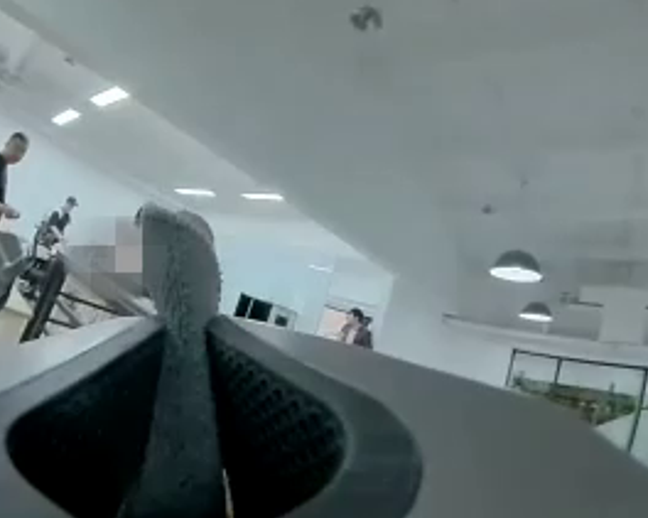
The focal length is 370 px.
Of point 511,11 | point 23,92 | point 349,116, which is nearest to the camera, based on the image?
point 511,11

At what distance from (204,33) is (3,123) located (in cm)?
492.4

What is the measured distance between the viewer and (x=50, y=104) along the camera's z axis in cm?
465.5

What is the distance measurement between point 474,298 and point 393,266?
2.977 m

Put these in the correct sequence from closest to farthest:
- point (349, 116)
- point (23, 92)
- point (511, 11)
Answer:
point (511, 11) → point (349, 116) → point (23, 92)

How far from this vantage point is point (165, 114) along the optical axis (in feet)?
7.397

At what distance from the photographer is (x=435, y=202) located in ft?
18.713

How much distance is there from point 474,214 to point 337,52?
337.7 centimetres

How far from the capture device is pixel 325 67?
3297 millimetres

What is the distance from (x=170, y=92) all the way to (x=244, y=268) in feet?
13.691

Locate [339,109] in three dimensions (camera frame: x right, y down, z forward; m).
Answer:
(0.217, -1.450, 3.592)

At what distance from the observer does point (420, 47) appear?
308.2 cm

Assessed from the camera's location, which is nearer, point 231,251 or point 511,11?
point 511,11

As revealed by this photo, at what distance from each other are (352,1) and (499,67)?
4.789ft

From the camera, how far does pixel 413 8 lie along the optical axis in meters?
2.659

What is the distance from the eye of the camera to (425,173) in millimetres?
5062

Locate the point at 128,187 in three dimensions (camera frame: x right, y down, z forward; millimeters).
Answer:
(-3544, -1193, 6148)

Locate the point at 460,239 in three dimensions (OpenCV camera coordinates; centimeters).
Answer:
(224.1, -25.7, 648.7)

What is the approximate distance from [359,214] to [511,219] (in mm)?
2650

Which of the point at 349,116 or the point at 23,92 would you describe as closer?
the point at 349,116

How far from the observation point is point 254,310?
4321 millimetres

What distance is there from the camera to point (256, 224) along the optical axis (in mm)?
6718
